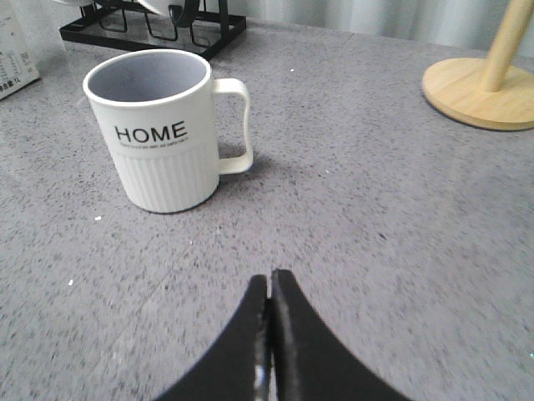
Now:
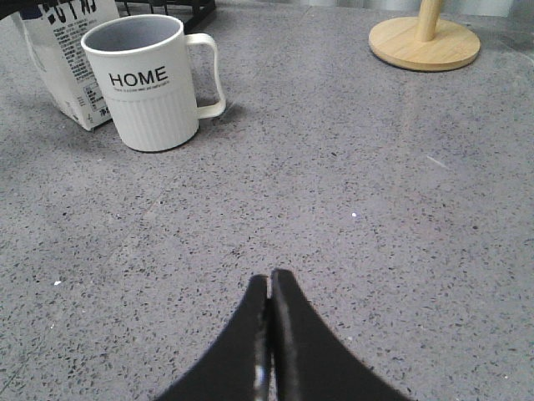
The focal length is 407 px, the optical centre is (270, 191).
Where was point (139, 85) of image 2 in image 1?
[151, 142]
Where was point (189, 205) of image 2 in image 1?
[201, 295]
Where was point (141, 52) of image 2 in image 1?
[156, 105]
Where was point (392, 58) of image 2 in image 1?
[451, 109]
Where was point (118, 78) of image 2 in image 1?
[125, 133]
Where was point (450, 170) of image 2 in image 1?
[532, 277]
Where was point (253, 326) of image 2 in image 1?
on the gripper
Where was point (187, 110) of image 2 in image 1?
[207, 168]
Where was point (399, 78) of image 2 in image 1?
[459, 135]
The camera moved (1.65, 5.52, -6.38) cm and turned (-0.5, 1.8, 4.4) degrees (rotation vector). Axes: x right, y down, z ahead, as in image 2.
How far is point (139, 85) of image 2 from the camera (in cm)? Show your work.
Match in image 1: (151, 142)
Lens distortion: small
Without the rotation = (151, 142) rotated by (0.5, -1.8, -4.4) degrees = (133, 148)
Parallax in y = 148 - 85 = 63 px
Pixels from centre = 148 - 191 = -43 px
Depth = (focal length * move down - pixels from centre * move ahead) / parallax = (407 * 5.52 - (-43) * (-6.38)) / 63 = (2246.64 - 274.34) / 63 = 1972.3 / 63 = 31.3 cm
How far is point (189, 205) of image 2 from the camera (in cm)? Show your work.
Match in image 1: (201, 295)
Lens distortion: small
Without the rotation = (201, 295) rotated by (0.5, -1.8, -4.4) degrees = (196, 297)
Parallax in y = 297 - 205 = 92 px
Pixels from centre = 297 - 191 = 106 px
Depth = (focal length * move down - pixels from centre * move ahead) / parallax = (407 * 5.52 - 106 * (-6.38)) / 92 = (2246.64 - (-676.28)) / 92 = 2922.92 / 92 = 31.8 cm
